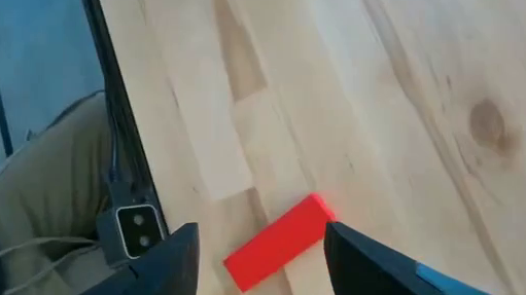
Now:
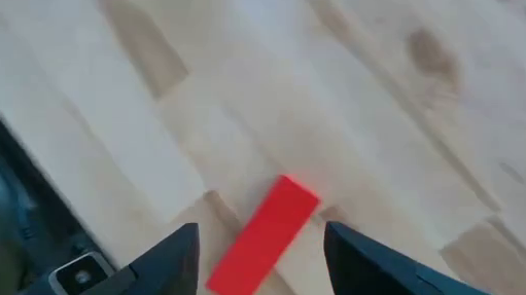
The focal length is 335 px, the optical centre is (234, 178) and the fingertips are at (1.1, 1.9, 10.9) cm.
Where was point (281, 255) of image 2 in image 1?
[292, 260]
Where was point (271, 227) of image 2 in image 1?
[288, 233]
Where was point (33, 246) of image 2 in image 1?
[114, 186]
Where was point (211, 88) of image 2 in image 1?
[280, 105]
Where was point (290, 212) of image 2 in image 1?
[308, 225]
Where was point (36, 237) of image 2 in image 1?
[118, 180]
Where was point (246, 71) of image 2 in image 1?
[313, 98]
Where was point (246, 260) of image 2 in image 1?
[260, 252]
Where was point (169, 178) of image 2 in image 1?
[225, 167]
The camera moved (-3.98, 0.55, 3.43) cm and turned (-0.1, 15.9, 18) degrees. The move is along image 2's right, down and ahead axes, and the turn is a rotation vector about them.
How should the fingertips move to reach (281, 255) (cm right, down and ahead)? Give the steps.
In image 1: (292, 260)
Lens distortion: small
With the camera's turn undone = (292, 260) rotated by (0.1, -15.9, -18) degrees = (222, 251)
Shift in x = 222 - 281 = -59 px
Pixels from centre = 222 - 234 = -12 px
Depth = (focal length × move right - pixels from centre × move ahead) / shift = (335 × (-3.98) - (-12) × 3.43) / (-59) = (-1333.3 - (-41.16)) / (-59) = -1292.14 / (-59) = 21.9 cm
Right of the camera = (x - centre x) × depth / focal length = (281 - 234) × 21.9 / 335 = 3.1 cm
Down from the camera = (y - centre y) × depth / focal length = (255 - 178) × 21.9 / 335 = 5.0 cm
From the fingertips = (right, down, depth) - fingertips = (3.1, 5.0, 21.9) - (1.1, 1.9, 10.9) = (2.0, 3.1, 11.0) cm
Between the fingers? no
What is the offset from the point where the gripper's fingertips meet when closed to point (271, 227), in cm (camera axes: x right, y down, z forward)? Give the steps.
In image 1: (288, 233)
Lens distortion: small
With the camera's turn undone = (288, 233) rotated by (0.1, -15.9, -18) degrees = (210, 227)
Shift in x = 210 - 271 = -61 px
Pixels from centre = 210 - 234 = -24 px
Depth = (focal length × move right - pixels from centre × move ahead) / shift = (335 × (-3.98) - (-24) × 3.43) / (-61) = (-1333.3 - (-82.32)) / (-61) = -1250.98 / (-61) = 20.5 cm
Right of the camera = (x - centre x) × depth / focal length = (271 - 234) × 20.5 / 335 = 2.3 cm
Down from the camera = (y - centre y) × depth / focal length = (227 - 178) × 20.5 / 335 = 3.0 cm
From the fingertips = (right, down, depth) - fingertips = (2.3, 3.0, 20.5) - (1.1, 1.9, 10.9) = (1.2, 1.1, 9.6) cm
Between the fingers? no
